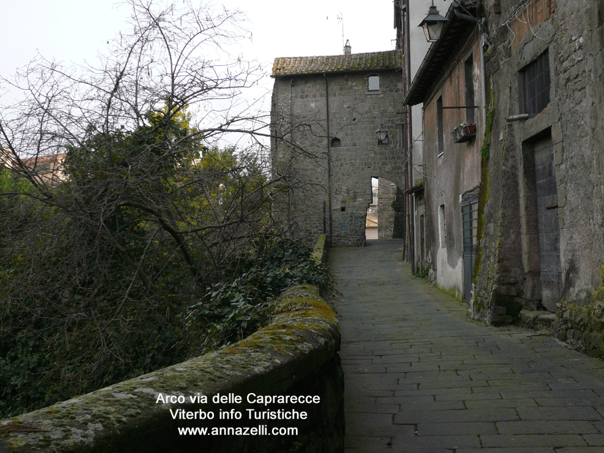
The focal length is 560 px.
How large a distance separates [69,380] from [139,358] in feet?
2.80

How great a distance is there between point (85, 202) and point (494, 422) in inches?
196

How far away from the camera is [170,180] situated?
711cm

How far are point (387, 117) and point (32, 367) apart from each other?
842 inches

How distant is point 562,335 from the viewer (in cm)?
630

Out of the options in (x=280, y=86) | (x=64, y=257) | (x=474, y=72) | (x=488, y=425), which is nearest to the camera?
(x=488, y=425)

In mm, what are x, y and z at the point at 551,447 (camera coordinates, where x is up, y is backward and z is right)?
(-1318, -3307, 1487)

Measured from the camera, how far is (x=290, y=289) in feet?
18.9

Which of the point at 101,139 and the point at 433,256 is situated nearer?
the point at 101,139

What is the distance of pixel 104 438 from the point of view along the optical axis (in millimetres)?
1447

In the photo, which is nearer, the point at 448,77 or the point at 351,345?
the point at 351,345

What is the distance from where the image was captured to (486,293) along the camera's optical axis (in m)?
8.10

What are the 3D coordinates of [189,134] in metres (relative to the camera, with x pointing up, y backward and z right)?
(1.16, -6.98, -1.41)

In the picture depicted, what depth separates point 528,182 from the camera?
7.73 m

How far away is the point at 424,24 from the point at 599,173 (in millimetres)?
5086

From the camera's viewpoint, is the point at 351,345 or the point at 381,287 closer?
the point at 351,345

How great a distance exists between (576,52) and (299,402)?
5330 millimetres

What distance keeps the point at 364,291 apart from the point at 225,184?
6561mm

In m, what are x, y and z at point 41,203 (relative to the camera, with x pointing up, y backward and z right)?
(0.27, -6.67, -3.13)

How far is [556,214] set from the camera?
7.14 m

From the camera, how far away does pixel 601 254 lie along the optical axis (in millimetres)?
5595

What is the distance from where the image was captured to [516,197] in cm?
791

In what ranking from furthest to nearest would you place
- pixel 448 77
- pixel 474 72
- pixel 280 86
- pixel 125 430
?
1. pixel 280 86
2. pixel 448 77
3. pixel 474 72
4. pixel 125 430
